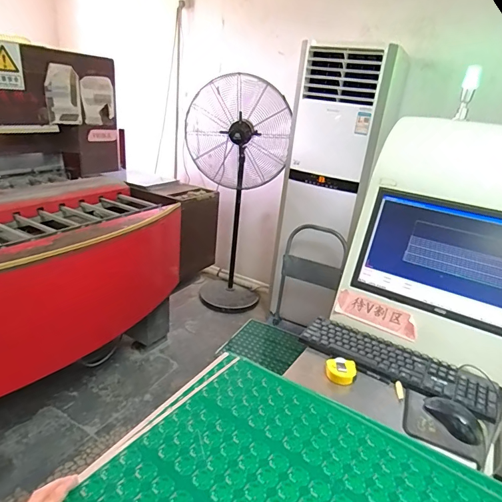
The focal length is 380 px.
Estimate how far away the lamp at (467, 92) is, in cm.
157.8
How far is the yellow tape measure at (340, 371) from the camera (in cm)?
83.2
